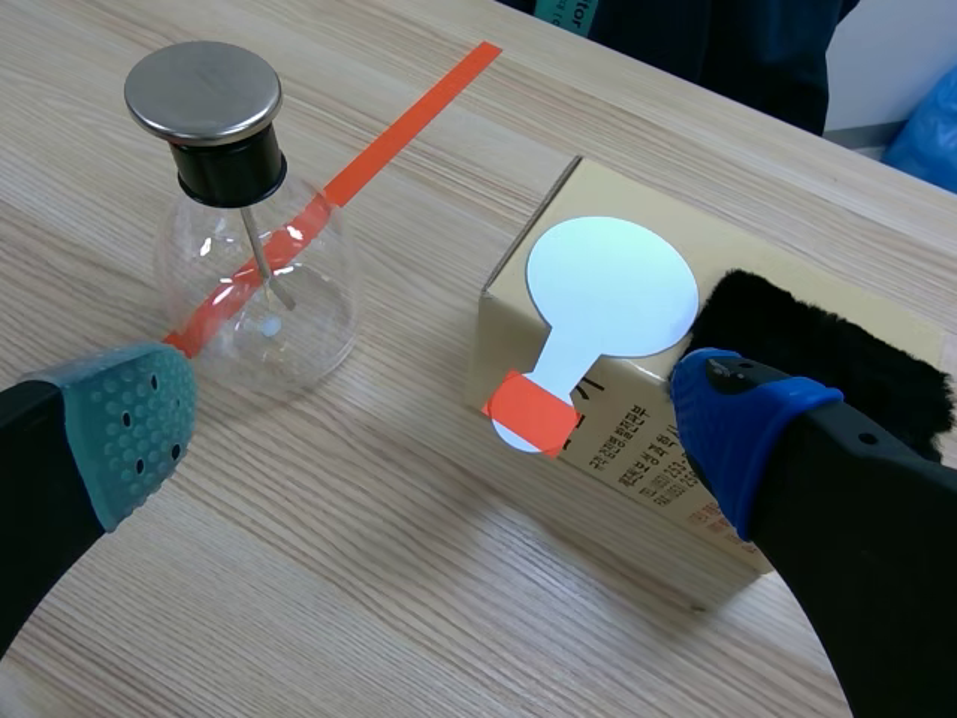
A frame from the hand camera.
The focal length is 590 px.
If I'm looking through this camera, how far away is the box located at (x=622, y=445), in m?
0.261 meters
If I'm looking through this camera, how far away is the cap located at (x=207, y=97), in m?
0.199 meters
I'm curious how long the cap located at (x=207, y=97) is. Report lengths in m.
0.058 meters
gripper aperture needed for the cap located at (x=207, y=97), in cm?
4.1 centimeters
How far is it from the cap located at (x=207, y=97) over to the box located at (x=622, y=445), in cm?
21.2 centimeters
